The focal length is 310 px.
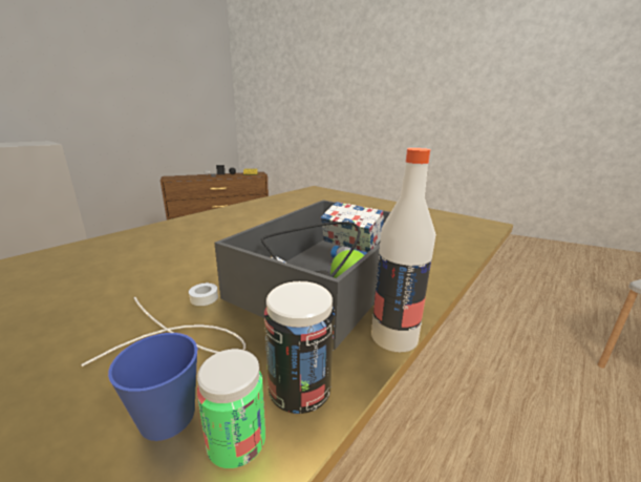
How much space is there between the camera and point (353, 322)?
535mm

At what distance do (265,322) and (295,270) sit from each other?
137 millimetres

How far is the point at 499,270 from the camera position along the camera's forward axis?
2528 mm

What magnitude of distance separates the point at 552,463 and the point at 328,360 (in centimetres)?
128.2

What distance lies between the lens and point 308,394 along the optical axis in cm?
37.1

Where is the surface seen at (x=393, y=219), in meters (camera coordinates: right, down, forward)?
(0.102, -0.029, 0.436)

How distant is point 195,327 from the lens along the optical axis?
534mm

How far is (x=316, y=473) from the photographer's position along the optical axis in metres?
0.325

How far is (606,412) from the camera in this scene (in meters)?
1.332

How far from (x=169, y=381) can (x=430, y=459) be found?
116.9 centimetres

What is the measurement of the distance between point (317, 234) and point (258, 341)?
0.419m

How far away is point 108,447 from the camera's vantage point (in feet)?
1.122

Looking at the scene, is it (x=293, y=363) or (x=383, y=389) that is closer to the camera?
(x=293, y=363)

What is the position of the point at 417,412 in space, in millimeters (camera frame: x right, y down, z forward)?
(399, 708, 1309)

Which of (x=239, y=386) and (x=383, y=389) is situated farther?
(x=383, y=389)

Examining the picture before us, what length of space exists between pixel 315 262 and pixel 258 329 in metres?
0.275

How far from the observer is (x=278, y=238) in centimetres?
72.5

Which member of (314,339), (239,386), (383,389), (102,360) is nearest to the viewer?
(239,386)

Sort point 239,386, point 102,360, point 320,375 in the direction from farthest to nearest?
point 102,360, point 320,375, point 239,386

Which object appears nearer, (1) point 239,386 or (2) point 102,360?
(1) point 239,386

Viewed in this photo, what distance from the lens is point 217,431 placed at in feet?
0.986

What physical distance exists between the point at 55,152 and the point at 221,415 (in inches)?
90.54

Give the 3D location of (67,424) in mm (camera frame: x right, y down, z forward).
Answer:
(-295, 215, 365)
